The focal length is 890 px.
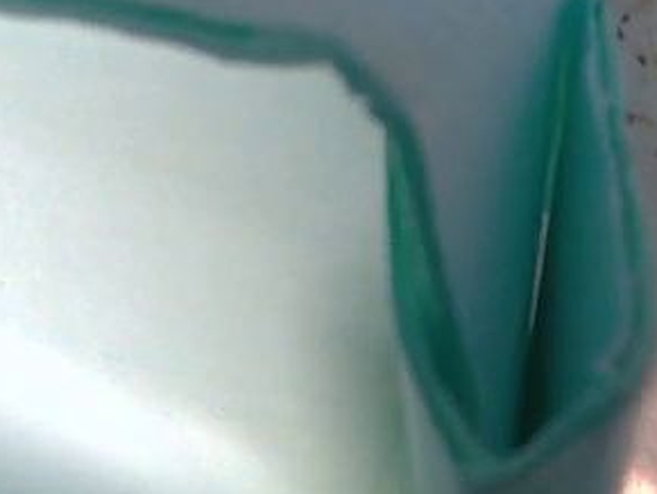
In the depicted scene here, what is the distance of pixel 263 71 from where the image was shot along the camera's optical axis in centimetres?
9.0

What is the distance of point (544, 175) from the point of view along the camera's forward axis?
0.264ft

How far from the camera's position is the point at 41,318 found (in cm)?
11.2

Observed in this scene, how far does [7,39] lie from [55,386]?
0.04 metres

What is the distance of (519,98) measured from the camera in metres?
0.08

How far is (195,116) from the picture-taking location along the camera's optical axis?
0.10m

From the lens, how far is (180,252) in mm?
104

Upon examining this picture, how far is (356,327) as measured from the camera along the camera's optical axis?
0.10 m

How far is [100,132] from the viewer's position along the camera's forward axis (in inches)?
3.90

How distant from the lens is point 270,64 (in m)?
0.09

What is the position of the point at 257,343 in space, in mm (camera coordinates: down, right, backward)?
(11, -8, -106)

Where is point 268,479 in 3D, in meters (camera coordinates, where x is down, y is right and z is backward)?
(0.029, -0.007, -0.113)

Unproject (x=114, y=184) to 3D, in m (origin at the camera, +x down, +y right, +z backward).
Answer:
(-0.007, -0.023, -0.102)

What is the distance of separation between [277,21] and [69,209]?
36mm
